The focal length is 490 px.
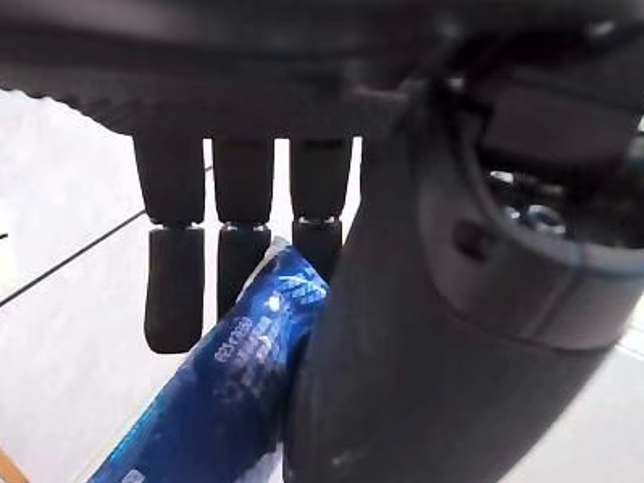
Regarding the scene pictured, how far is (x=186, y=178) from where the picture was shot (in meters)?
0.127

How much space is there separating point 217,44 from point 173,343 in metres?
0.114

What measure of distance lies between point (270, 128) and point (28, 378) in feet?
1.979

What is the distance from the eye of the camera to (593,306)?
5.0 centimetres

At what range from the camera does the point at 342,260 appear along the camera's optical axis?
0.219 feet

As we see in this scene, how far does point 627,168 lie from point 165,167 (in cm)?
10.5

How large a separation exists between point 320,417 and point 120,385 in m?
0.691

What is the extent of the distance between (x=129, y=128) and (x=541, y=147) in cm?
6.8

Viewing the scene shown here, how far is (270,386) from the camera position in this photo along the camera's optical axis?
9.4cm

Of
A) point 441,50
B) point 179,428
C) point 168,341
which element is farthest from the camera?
point 168,341

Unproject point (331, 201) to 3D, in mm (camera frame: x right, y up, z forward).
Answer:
(3, 12, 149)

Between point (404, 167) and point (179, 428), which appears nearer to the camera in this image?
point (404, 167)

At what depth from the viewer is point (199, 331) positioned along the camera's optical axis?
0.148m

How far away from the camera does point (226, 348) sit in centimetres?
9.7

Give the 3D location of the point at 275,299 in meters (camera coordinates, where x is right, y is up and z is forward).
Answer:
(-0.011, -0.014, 0.111)

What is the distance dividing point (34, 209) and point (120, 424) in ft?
1.184

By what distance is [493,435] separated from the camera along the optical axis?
0.062 m

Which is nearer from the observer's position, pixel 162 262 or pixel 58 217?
pixel 162 262

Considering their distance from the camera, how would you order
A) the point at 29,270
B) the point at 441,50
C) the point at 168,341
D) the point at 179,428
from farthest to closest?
the point at 29,270 → the point at 168,341 → the point at 179,428 → the point at 441,50

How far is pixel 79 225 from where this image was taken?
1.878 ft

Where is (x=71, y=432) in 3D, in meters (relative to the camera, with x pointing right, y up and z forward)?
(-0.336, -0.256, 0.616)

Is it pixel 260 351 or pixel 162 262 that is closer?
pixel 260 351

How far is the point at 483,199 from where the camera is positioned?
0.049m
